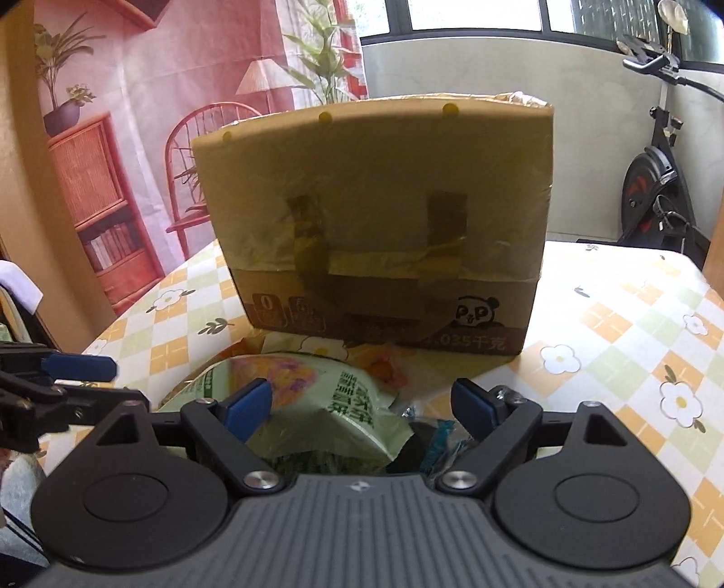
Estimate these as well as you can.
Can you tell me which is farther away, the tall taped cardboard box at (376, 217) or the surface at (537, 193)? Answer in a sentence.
I think the tall taped cardboard box at (376, 217).
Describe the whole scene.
A large brown cardboard box stands on a table with a checked, flowered cloth, and a shiny green packet lies in front of it among other items. The black gripper fills the bottom of the view. Behind the table are a pink backdrop showing a red chair and plants, a row of windows, and an exercise bike on the right.
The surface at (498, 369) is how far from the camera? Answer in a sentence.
The surface at (498, 369) sits about 29.9 centimeters away.
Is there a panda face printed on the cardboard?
Yes, there is a panda face printed near its lower right.
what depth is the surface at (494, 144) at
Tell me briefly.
Close to 20.4 centimeters.
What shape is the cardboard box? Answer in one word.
Rectangular
